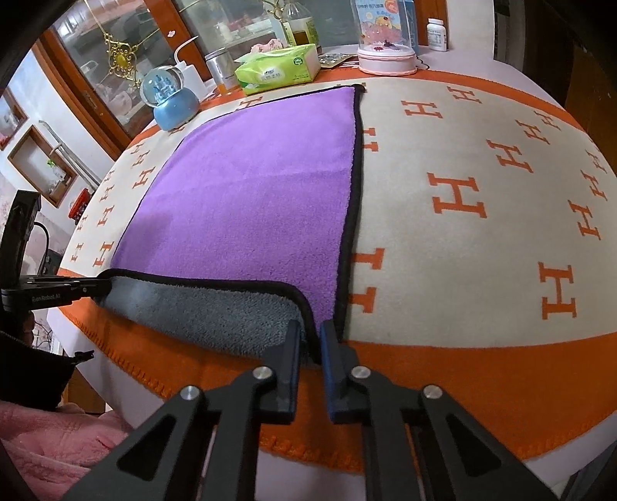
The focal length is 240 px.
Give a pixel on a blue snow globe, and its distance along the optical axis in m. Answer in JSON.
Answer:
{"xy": [170, 100], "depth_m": 0.324}

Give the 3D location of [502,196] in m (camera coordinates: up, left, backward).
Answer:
(0.059, -0.166, -0.146)

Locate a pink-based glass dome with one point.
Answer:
(386, 42)

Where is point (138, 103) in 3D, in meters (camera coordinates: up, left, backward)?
(0.908, 0.964, -0.821)

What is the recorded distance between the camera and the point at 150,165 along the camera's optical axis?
0.33m

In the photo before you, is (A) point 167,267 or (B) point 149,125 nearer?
(A) point 167,267

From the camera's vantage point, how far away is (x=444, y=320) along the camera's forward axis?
0.404 feet

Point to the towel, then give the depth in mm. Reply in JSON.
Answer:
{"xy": [251, 185], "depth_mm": 209}

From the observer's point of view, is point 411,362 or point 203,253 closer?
point 411,362

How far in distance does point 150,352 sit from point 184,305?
5.9 centimetres

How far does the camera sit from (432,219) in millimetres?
154

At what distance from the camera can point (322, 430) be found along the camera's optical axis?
0.366 ft

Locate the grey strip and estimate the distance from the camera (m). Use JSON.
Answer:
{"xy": [201, 308], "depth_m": 0.162}

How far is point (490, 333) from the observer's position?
0.360ft

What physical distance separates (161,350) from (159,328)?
0.061ft

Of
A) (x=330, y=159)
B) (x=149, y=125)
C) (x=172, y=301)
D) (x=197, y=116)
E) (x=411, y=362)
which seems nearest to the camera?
(x=411, y=362)

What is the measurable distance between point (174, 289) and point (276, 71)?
369 mm

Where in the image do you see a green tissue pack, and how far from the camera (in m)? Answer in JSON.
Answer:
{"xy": [278, 68], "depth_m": 0.289}

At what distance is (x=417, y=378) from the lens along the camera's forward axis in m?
0.11

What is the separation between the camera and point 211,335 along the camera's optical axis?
0.15 meters

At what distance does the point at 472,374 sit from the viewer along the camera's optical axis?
103 millimetres

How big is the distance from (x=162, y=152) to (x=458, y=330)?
49.3 centimetres
